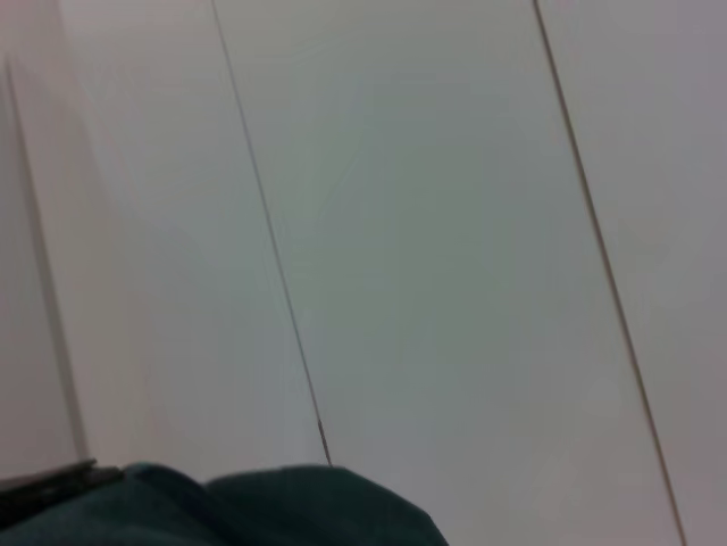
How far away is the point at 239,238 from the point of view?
0.798 m

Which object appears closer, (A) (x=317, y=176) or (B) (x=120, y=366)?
(A) (x=317, y=176)

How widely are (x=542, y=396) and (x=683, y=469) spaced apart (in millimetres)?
108

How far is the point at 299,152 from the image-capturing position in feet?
2.277

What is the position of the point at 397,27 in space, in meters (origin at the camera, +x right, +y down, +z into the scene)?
(0.021, -0.207, 0.577)

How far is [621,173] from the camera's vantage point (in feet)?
1.497

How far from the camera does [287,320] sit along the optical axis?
2.460 ft

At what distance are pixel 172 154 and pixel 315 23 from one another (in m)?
0.318

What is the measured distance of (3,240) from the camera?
1337mm

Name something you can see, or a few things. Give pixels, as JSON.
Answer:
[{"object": "teal fabric", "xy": [297, 510]}]

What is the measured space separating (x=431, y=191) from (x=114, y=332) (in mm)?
721

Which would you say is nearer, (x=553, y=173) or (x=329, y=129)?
(x=553, y=173)

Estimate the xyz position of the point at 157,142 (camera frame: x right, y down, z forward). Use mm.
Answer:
(-280, -174, 905)

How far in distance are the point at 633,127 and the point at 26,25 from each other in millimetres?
1119

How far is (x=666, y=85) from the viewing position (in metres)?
0.430

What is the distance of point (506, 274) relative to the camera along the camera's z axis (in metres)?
0.532

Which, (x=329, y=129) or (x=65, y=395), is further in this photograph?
(x=65, y=395)

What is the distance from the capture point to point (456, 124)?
546 millimetres
